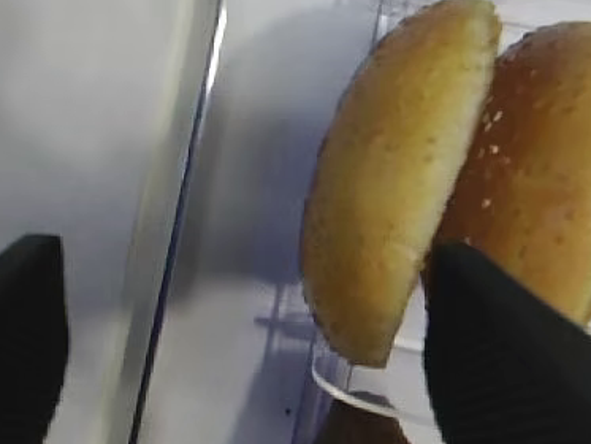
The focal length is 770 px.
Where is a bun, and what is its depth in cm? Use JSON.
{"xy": [396, 143], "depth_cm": 15.8}
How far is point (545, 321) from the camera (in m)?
0.092
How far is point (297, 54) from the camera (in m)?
0.273
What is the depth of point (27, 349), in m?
0.102
